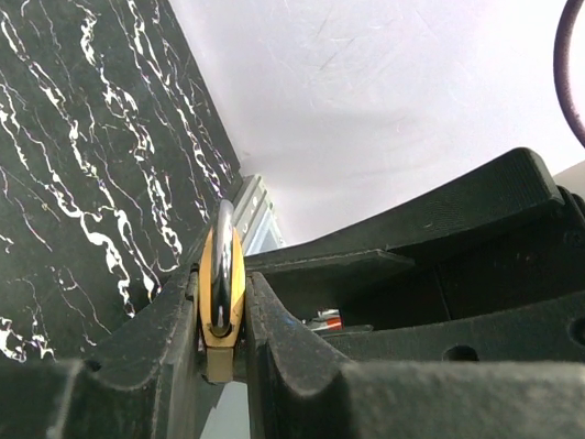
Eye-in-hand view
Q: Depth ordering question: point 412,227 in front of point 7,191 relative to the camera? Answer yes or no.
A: yes
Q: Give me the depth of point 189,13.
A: 0.709 m
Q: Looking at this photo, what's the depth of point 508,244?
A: 0.171 m
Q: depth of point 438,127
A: 0.746 m
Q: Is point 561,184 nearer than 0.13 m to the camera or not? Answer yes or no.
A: no
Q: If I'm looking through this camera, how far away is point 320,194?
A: 0.843 m
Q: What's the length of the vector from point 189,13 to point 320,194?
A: 0.363 m
